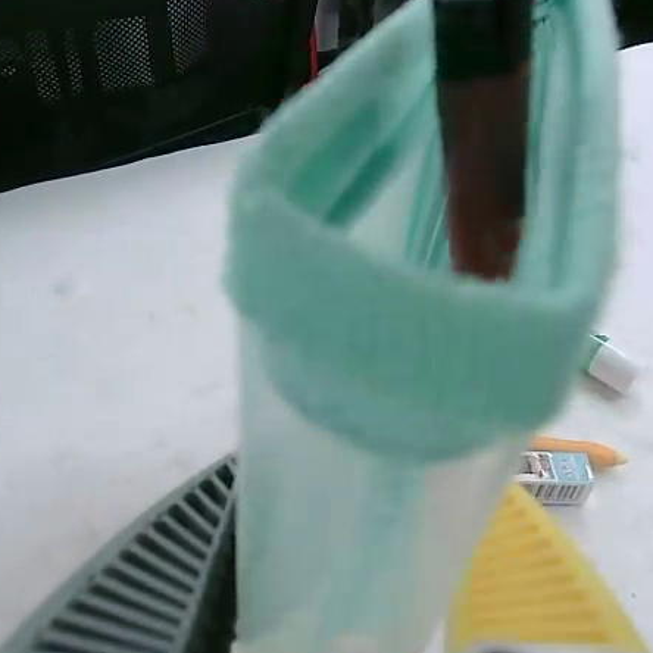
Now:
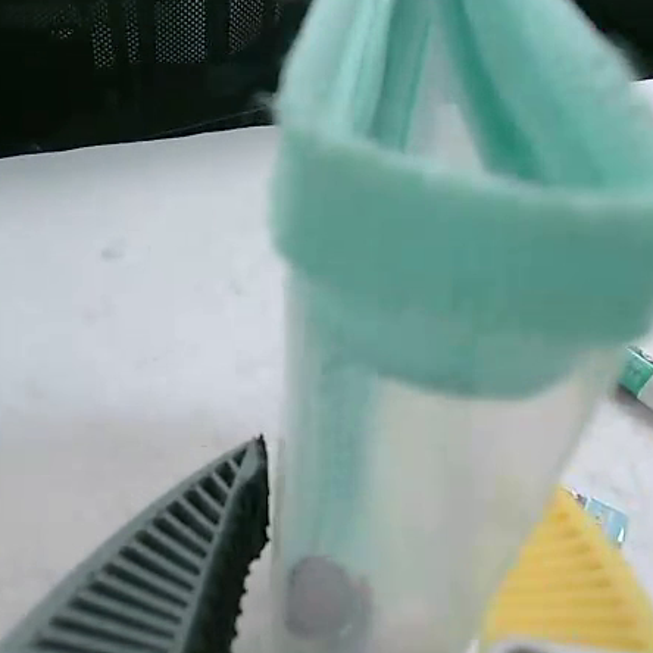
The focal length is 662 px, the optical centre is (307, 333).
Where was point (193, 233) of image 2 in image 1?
[144, 257]
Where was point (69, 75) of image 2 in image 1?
[10, 114]
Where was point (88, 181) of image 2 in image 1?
[36, 217]
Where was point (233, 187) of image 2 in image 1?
[180, 208]
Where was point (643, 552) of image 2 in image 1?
[605, 520]
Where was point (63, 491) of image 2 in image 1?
[31, 527]
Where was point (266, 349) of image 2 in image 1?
[225, 364]
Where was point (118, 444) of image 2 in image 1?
[83, 474]
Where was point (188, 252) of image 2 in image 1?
[141, 276]
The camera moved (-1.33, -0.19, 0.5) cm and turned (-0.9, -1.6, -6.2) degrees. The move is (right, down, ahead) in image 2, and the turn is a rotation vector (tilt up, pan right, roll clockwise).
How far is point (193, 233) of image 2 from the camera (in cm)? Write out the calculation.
In image 1: (144, 257)
Lens distortion: small
Corrected for the turn = (144, 257) rotated by (0.9, 1.6, 6.2) degrees = (173, 231)
Disparity in x = 173 − 193 = -20 px
Pixels from centre = 173 − 307 = -134 px
Depth = (focal length × move right − pixels from centre × move ahead) ÷ disparity = (662 × (-1.33) − (-134) × 0.5) ÷ (-20) = (-880.46 − (-67)) ÷ (-20) = -813.46 ÷ (-20) = 40.7 cm
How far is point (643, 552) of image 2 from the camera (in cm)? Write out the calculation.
In image 1: (605, 520)
Lens distortion: small
Corrected for the turn = (605, 520) rotated by (0.9, 1.6, 6.2) degrees = (604, 543)
Disparity in x = 604 − 643 = -39 px
Pixels from centre = 604 − 307 = 297 px
Depth = (focal length × move right − pixels from centre × move ahead) ÷ disparity = (662 × (-1.33) − 297 × 0.5) ÷ (-39) = (-880.46 − 148.5) ÷ (-39) = -1028.96 ÷ (-39) = 26.4 cm
